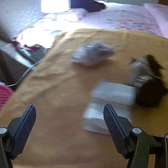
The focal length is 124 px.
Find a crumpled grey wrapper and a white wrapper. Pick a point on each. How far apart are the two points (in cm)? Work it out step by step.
Crumpled grey wrapper: at (91, 53), depth ≈ 23.2 cm
White wrapper: at (97, 118), depth ≈ 14.2 cm
Difference across the image ≈ 9.5 cm
Depth difference = 23.2 - 14.2 = 9.0 cm
Straight-line distance = √(difference across the image² + depth difference²) = √(9.5² + 9.0²) = 13.1 cm
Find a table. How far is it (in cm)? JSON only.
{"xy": [55, 84], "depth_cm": 22.3}
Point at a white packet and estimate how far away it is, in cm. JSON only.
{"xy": [113, 93], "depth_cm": 17.1}
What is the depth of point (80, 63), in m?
0.254
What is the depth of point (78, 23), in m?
0.972
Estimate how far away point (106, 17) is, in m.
1.047
